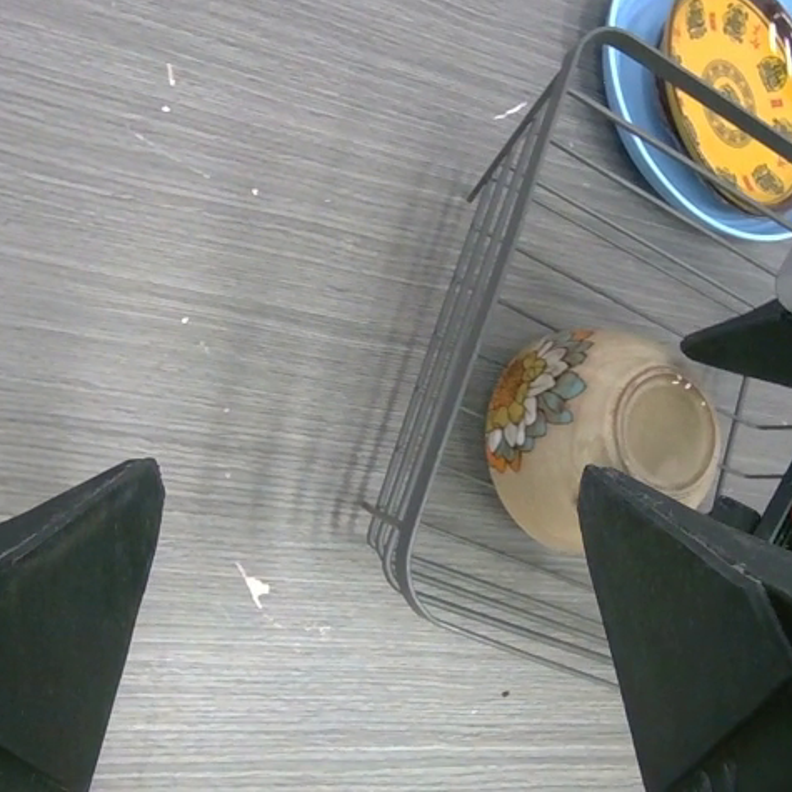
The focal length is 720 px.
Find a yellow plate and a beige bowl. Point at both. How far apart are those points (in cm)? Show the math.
Yellow plate: pixel (731, 37), depth ≈ 45.0 cm
Beige bowl: pixel (599, 401), depth ≈ 30.9 cm
Offset in the image plane ≈ 26.1 cm
Depth offset = 45.0 − 30.9 = 14.1 cm
Straight-line distance = √(offset in the image plane² + depth offset²) = √(26.1² + 14.1²) = 29.7 cm
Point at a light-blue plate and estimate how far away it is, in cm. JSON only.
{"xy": [682, 175], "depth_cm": 41.7}
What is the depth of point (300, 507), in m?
0.34
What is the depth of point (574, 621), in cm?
38.8
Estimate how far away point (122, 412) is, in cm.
32.0
